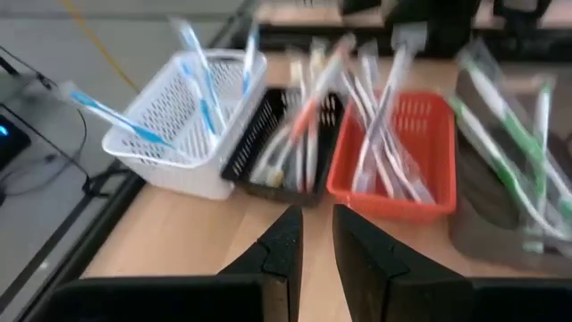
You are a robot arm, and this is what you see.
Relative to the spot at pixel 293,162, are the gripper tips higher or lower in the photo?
Lower.

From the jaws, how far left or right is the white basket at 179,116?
Left by 17.4cm.

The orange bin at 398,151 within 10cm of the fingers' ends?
No.

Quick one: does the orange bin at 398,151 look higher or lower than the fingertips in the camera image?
Higher.

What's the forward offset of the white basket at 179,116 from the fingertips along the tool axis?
33.1cm.

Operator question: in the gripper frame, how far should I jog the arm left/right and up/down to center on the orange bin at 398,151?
Right by 10.5cm; down by 3.6cm.

